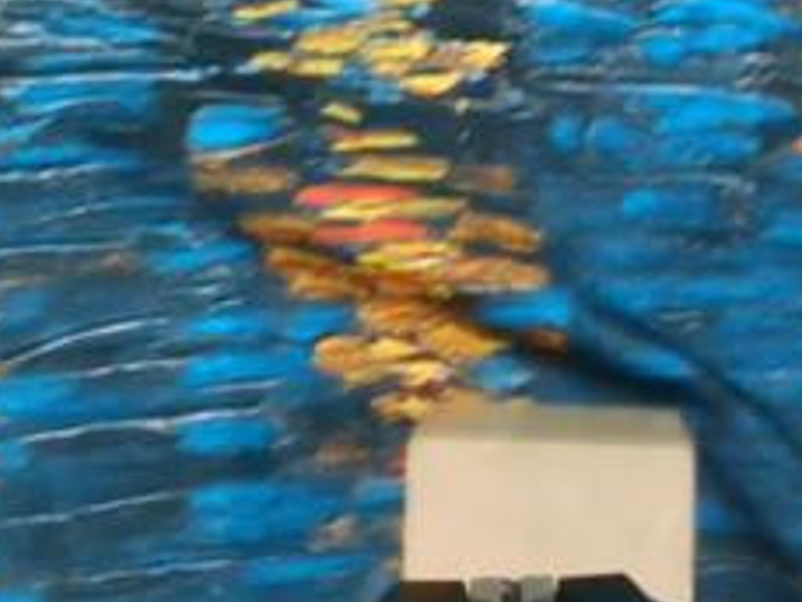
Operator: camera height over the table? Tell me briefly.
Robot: The camera is 38.8 cm above the table.
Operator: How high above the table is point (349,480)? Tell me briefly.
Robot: Measured up from the table, point (349,480) is at 0.0 cm.
